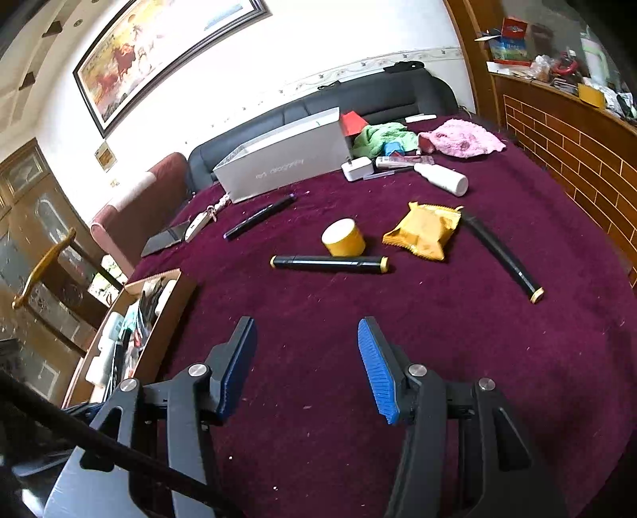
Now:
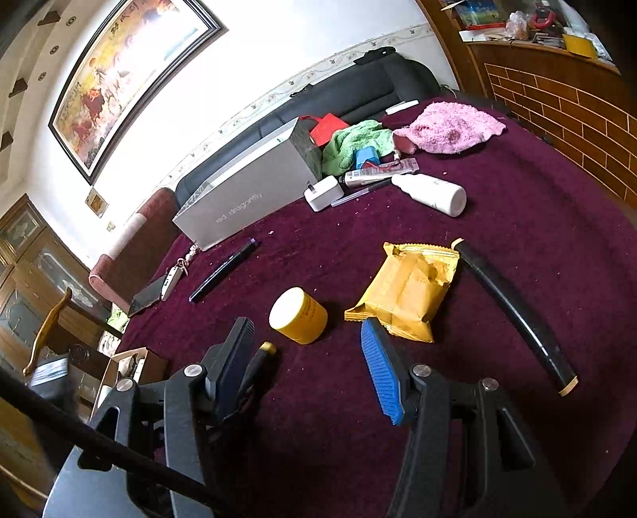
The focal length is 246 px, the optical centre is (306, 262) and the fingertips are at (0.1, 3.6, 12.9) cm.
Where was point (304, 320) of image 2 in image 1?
[353, 239]
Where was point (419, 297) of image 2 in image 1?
[435, 230]
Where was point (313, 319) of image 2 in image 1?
[357, 242]
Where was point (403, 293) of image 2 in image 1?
[425, 226]
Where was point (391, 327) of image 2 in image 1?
[415, 248]
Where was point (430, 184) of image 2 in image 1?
[444, 171]
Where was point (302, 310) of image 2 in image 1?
[352, 233]
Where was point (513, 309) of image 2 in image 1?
[497, 247]
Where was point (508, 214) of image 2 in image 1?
[497, 199]
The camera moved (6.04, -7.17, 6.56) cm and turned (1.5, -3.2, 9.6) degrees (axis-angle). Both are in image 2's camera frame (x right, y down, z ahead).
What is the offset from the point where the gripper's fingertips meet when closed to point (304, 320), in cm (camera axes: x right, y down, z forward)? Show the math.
In image 1: (353, 239)
Lens distortion: small
With the camera's turn undone = (353, 239) rotated by (-1.5, 3.2, -9.6) degrees = (363, 236)
Shift in y = 236 - 320 = -84 px
Pixels from centre = 236 - 262 = -26 px
Depth = (focal length * move down - pixels from centre * move ahead) / shift = (246 * (-7.17) - (-26) * 6.56) / (-84) = (-1763.82 - (-170.56)) / (-84) = -1593.26 / (-84) = 19.0 cm
Right of the camera = (x - centre x) * depth / focal length = (304 - 306) * 19.0 / 246 = -0.2 cm
Down from the camera = (y - centre y) * depth / focal length = (320 - 262) * 19.0 / 246 = 4.5 cm
Offset = (right, down, depth) - fingertips = (-0.2, 4.5, 19.0) - (0.1, 3.6, 12.9) = (-0.3, 0.9, 6.1) cm
Between the fingers? no
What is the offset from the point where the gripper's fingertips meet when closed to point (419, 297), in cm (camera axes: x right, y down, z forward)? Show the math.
In image 1: (435, 230)
Lens distortion: too large to triangulate
Depth: about 14.6 cm
Right of the camera: about 7.3 cm
Down from the camera: about 2.3 cm
Offset = (right, down, depth) - fingertips = (7.3, 2.3, 14.6) - (0.1, 3.6, 12.9) = (7.2, -1.3, 1.7) cm
Between the fingers? no
